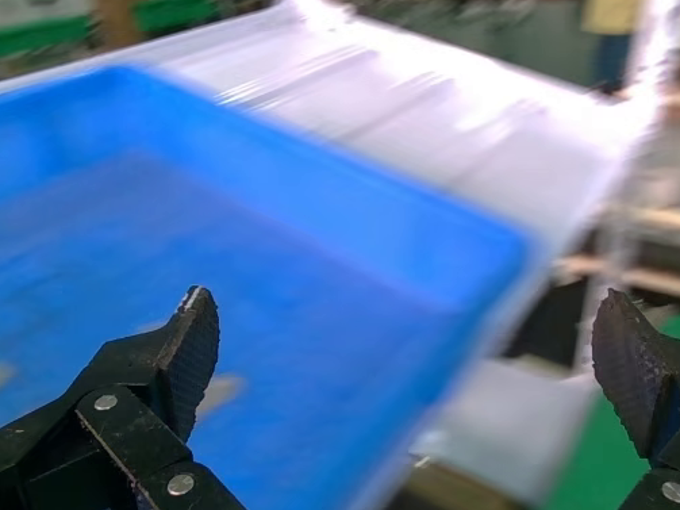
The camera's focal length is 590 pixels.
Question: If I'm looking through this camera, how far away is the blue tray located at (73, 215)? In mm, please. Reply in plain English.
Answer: The blue tray located at (73, 215) sits 421 mm from the camera.

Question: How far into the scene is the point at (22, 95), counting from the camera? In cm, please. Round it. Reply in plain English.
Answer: The depth of the point at (22, 95) is 41 cm.

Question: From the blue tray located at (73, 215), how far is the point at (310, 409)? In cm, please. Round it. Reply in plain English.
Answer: The segment joining the blue tray located at (73, 215) and the point at (310, 409) has a length of 24 cm.

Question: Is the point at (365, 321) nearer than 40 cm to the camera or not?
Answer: yes

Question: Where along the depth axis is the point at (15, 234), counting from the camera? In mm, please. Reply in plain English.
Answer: Looking through the camera, the point at (15, 234) is about 403 mm away.

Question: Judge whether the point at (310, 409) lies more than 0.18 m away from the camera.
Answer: yes

